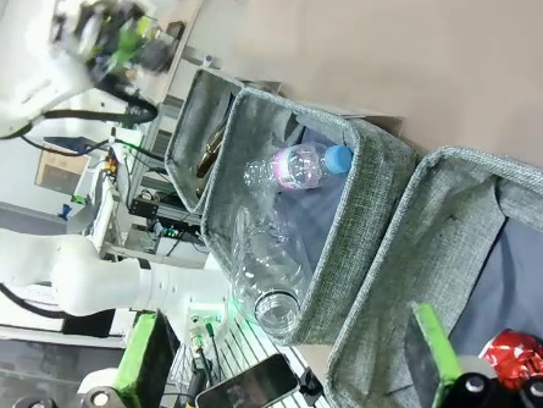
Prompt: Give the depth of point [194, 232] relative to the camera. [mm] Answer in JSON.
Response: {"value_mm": 2594}

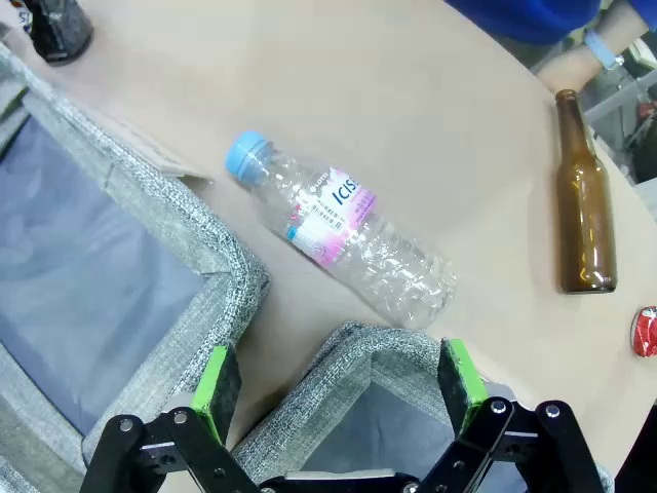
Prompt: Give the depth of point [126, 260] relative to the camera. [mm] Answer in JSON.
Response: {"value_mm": 234}

